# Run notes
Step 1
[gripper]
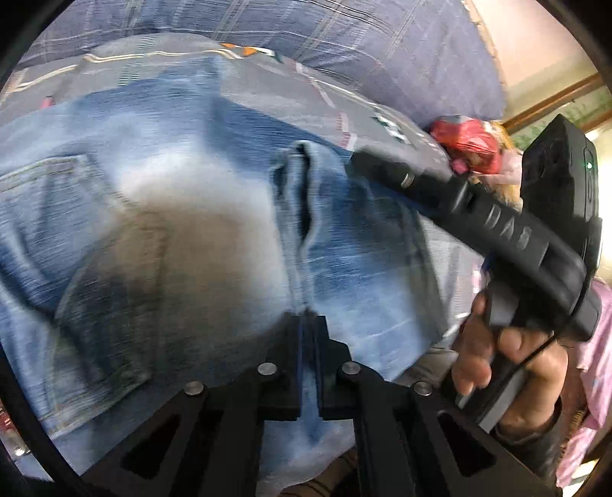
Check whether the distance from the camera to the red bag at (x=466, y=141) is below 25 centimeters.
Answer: no
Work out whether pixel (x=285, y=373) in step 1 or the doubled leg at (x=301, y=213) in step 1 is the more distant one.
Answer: My answer is the doubled leg at (x=301, y=213) in step 1.
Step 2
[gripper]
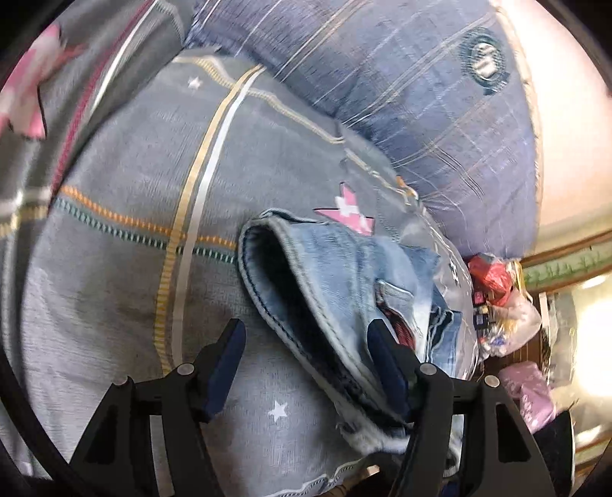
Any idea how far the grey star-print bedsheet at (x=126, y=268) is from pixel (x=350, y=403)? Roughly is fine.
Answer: I get 15 centimeters.
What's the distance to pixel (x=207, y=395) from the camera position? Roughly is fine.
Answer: 6 centimeters from the camera.
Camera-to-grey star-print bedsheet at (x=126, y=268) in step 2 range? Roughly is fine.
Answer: Estimated at 10 centimeters.
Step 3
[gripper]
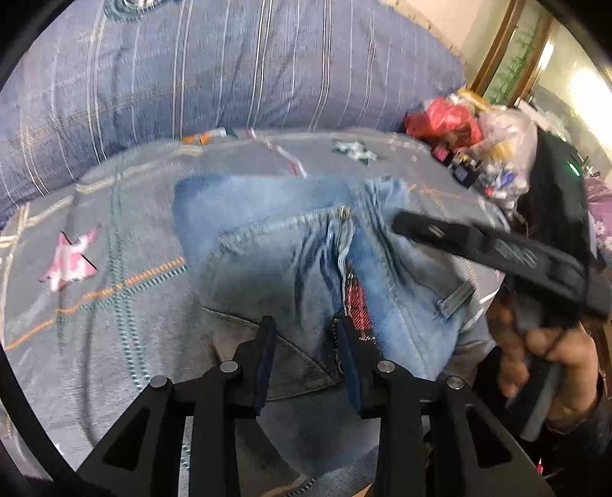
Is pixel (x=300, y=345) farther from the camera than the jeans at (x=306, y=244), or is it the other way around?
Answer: Farther: the jeans at (x=306, y=244)
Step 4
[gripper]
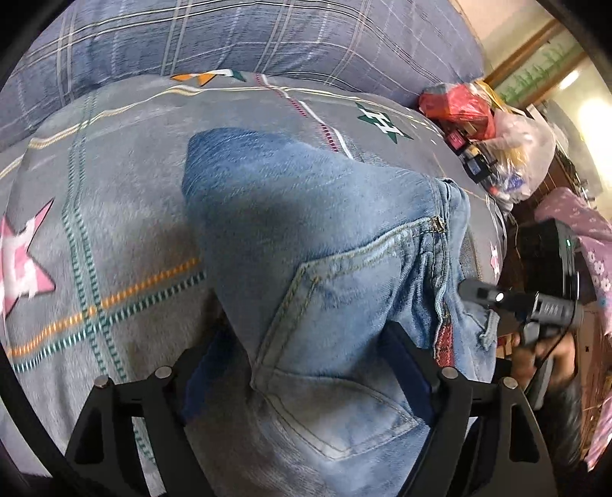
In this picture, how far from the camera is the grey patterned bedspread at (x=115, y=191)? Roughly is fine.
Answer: Looks like 11 centimeters.
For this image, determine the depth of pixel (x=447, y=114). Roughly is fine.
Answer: About 46 centimeters.
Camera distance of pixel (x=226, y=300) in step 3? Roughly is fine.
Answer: Pixel (x=226, y=300) in step 3 sits about 13 centimeters away.
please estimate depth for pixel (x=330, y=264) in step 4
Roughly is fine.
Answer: Roughly 8 centimeters.
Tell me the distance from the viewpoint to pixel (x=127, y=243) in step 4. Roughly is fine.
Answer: I'd estimate 11 centimeters.
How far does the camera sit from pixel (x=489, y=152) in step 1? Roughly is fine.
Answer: Pixel (x=489, y=152) in step 1 sits about 49 centimeters away.
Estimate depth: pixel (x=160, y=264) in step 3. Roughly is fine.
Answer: 18 centimeters.
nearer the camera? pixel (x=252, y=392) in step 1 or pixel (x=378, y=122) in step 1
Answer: Going with pixel (x=252, y=392) in step 1.
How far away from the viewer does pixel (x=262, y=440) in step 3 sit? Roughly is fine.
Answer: 12 centimeters from the camera.
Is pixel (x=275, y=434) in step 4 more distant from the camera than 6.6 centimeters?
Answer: yes
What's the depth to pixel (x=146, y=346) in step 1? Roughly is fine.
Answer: About 8 centimeters.
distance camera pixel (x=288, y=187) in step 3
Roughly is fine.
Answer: It's 16 centimeters away.
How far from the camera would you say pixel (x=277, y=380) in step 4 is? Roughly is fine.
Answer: I'd estimate 9 centimeters.
